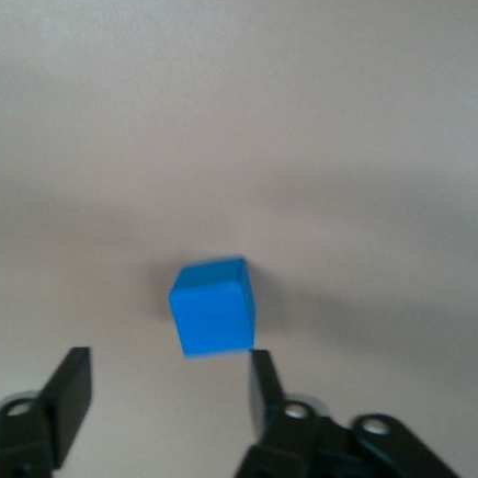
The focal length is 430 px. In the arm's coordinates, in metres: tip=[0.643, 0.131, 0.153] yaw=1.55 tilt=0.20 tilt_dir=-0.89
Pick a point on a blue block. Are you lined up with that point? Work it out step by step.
Blue block: pixel (214, 305)
Going straight down, the gripper lands at: (205, 278)
Offset right in the picture ≈ 0.005 m
Offset up in the picture ≈ -0.013 m
Picture right, in the arm's axes = (cos(yaw), sin(yaw)) = (cos(1.55), sin(1.55)) = (0.021, 1.000)
Picture up, in the arm's axes = (-sin(yaw), cos(yaw)) = (-1.000, 0.021)
Move = offset right × picture right + offset up × picture up = 0.005 × (0.021, 1.000) + (-0.013) × (-1.000, 0.021) = (0.013, 0.005) m
Goal = tip + move = (0.643, 0.131) + (0.013, 0.005) = (0.656, 0.136) m
Distance to move = √(0.013² + 0.005²) = 0.014 m
Lined up (within 0.02 m)? 0.014 < 0.02, so yes
